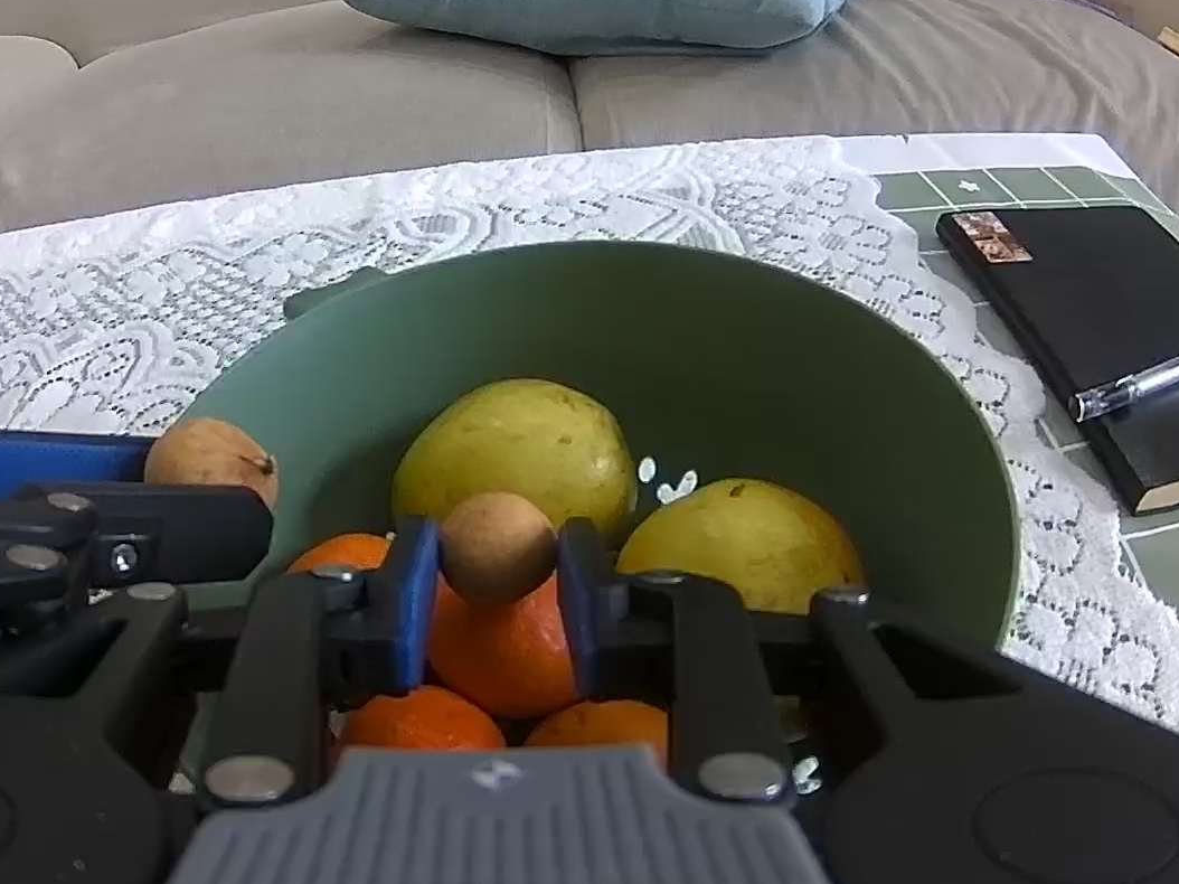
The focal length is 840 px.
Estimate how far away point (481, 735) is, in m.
0.156
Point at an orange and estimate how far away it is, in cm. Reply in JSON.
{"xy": [507, 657], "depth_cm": 17.3}
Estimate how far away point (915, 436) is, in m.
0.186
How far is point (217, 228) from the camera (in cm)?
49.9
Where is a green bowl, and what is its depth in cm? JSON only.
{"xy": [731, 368], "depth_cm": 23.8}
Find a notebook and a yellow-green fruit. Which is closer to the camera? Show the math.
Notebook: pixel (1097, 288), depth ~ 31.3 cm
Yellow-green fruit: pixel (550, 444), depth ~ 21.8 cm
Depths: 21.8 < 31.3
Answer: yellow-green fruit
